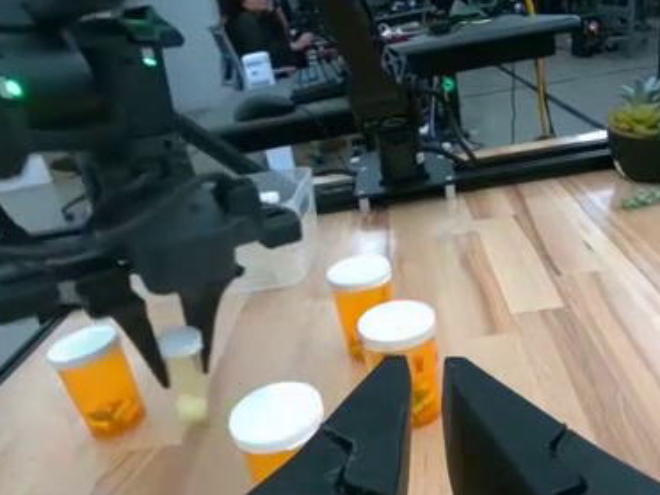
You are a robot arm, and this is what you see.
the round white cap at pixel (358, 273) camera range: 406 mm
gripper lateral delta to the round white cap at pixel (358, 273): Left 25 mm
